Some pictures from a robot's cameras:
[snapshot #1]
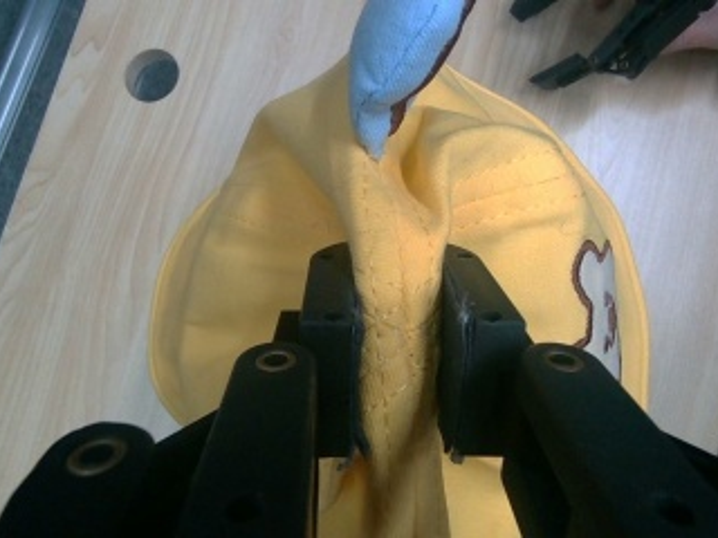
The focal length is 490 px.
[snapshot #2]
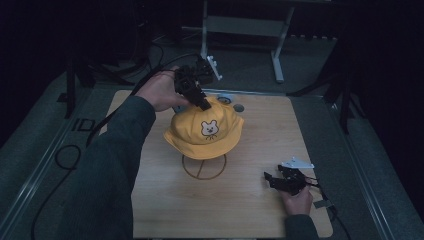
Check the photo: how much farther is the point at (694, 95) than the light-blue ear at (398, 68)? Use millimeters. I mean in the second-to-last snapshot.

Around 307 millimeters, I think.

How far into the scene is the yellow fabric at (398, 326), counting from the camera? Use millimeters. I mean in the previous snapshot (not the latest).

It's about 89 millimeters away.

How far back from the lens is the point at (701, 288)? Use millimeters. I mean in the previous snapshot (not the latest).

I'd estimate 376 millimeters.

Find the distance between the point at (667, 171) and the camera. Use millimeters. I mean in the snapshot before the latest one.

That's 388 millimeters.

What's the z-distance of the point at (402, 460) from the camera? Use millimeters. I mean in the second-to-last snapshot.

About 89 millimeters.

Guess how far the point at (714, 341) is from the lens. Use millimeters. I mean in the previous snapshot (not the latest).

That's 371 millimeters.

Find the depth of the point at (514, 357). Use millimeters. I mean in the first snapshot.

That's 80 millimeters.

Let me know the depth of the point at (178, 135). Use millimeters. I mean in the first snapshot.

I'd estimate 415 millimeters.

